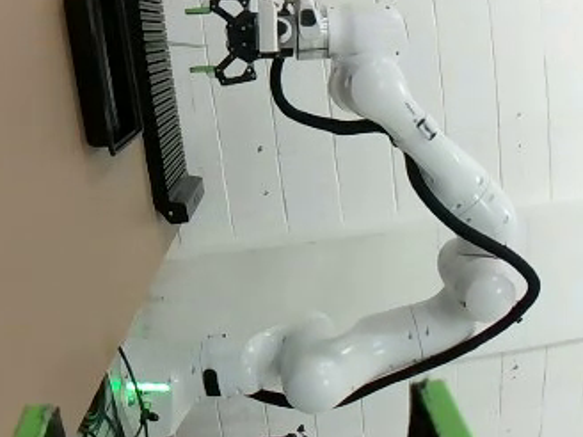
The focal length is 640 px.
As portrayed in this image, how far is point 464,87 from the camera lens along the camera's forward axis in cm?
208.6

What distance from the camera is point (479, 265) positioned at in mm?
1005

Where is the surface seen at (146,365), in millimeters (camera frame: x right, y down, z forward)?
(-250, 256, 1077)

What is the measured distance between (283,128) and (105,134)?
4.924ft

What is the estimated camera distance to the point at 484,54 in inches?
81.01

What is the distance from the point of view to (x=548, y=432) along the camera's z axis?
2399 millimetres

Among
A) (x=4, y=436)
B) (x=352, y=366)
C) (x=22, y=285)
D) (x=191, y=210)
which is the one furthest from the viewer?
(x=352, y=366)

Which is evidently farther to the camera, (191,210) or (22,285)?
(191,210)

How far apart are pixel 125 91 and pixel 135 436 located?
62.1 cm

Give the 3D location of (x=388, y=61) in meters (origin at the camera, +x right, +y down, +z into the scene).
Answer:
(0.152, -0.244, 0.974)

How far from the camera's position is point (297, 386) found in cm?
105.6

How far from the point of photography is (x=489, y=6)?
202.0 cm

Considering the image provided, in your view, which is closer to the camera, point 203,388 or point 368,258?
point 203,388

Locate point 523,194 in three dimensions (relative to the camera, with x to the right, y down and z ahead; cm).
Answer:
(81.5, -8.1, 215.6)

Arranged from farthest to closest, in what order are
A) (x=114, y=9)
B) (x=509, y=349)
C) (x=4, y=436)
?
(x=509, y=349), (x=114, y=9), (x=4, y=436)

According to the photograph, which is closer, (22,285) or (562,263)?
(22,285)

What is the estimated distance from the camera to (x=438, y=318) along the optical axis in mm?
1053

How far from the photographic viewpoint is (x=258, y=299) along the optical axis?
87.34 inches

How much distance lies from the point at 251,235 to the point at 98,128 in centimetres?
156.4

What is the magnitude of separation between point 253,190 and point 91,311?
61.52 inches

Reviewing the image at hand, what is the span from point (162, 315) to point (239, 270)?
12.80 inches

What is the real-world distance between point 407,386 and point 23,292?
84.75 inches

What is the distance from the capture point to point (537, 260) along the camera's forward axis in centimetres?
216.3
